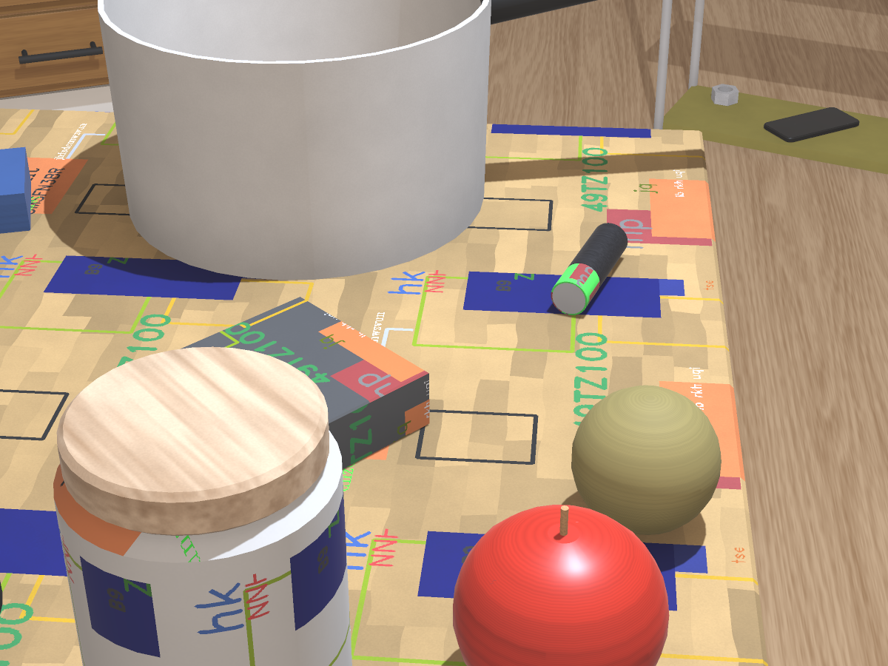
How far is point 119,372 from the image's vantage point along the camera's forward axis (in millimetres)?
468

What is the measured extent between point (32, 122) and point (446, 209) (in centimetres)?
29.7

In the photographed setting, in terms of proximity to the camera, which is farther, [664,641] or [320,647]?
[664,641]

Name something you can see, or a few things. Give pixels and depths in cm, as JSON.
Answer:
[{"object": "jar", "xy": [203, 514], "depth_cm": 41.9}]

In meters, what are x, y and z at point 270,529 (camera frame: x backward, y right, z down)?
(-0.431, -0.048, 0.055)

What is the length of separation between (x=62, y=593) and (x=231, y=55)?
41.5 centimetres

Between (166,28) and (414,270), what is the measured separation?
0.212 m

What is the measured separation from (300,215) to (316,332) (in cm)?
9.5

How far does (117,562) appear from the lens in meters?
0.428

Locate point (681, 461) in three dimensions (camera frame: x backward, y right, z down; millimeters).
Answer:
(-562, 86, 47)

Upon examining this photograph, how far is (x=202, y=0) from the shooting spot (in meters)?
0.869

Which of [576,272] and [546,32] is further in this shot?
[546,32]

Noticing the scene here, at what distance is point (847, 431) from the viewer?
5.714ft

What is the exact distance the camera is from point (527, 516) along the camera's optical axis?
0.505 metres

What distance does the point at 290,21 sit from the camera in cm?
89.7

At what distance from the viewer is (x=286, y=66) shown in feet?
2.314

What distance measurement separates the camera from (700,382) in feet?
2.250
